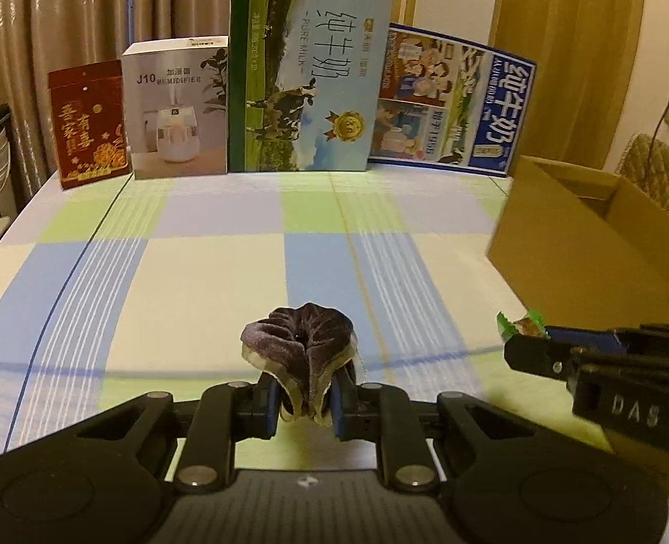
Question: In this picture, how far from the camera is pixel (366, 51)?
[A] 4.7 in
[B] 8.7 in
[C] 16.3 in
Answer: [C]

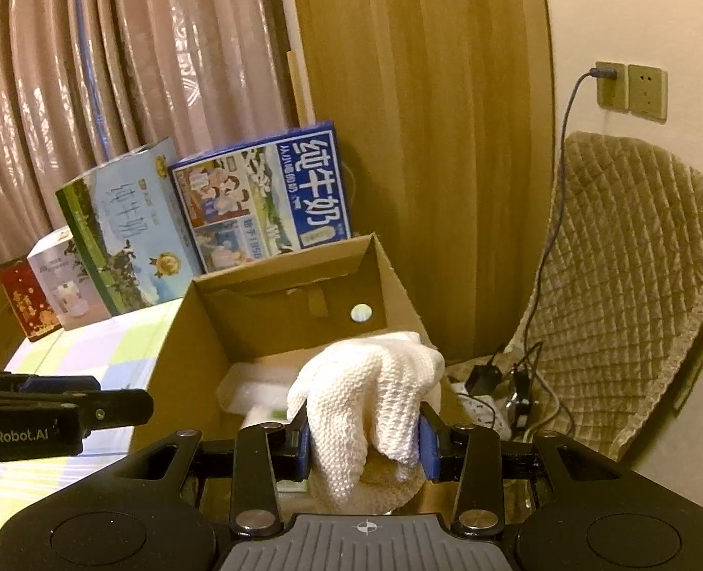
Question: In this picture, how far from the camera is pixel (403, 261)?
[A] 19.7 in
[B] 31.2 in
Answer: [B]

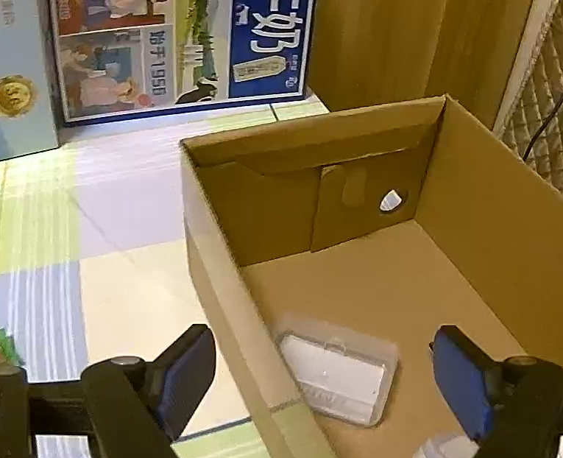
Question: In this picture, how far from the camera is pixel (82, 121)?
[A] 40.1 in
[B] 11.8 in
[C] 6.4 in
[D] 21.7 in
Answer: [D]

